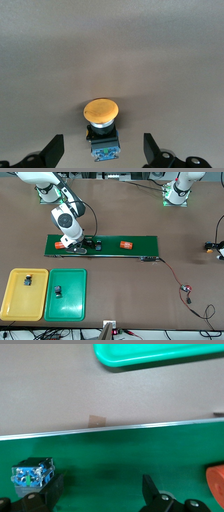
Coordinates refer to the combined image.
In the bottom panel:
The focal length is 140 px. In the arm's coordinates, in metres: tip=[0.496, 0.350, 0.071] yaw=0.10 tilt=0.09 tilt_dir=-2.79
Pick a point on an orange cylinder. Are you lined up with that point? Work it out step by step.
Orange cylinder: at (215, 483)
Spot straight below the gripper: (104, 474)
Offset right in the image: about 0.124 m
Offset up in the image: about 0.001 m
Image right, in the arm's axes = (cos(yaw), sin(yaw)) = (cos(0.10), sin(0.10)) = (0.995, 0.100)
Image up, in the arm's axes = (-sin(yaw), cos(yaw)) = (-0.100, 0.995)
Move = offset right * image right + offset up * image up = 0.124 * (0.995, 0.100) + 0.001 * (-0.100, 0.995) = (0.123, 0.013) m
Target = tip + move = (0.496, 0.350) + (0.123, 0.013) = (0.619, 0.363) m
Length of the move = sqrt(0.123^2 + 0.013^2) = 0.124 m
Lined up (within 0.02 m)? 0.124 >= 0.02, so no
